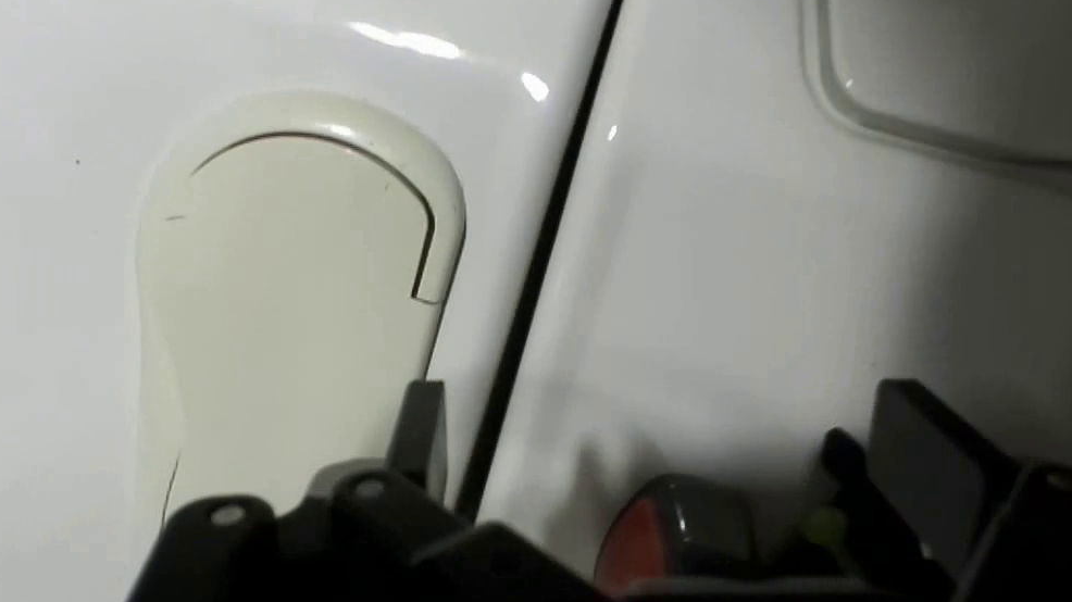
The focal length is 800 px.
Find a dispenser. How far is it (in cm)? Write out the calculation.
Location: (289, 321)
Endpoints: (141, 316), (439, 316)
Apparent size = 439 − 141 = 298 px
True size ≈ 13.7 cm
Depth = focal length × true size ÷ apparent size = 800 × 13.7 ÷ 298 = 36.8 cm
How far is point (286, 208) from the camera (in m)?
0.34
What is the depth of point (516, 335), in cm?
35.2
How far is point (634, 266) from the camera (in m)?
0.34
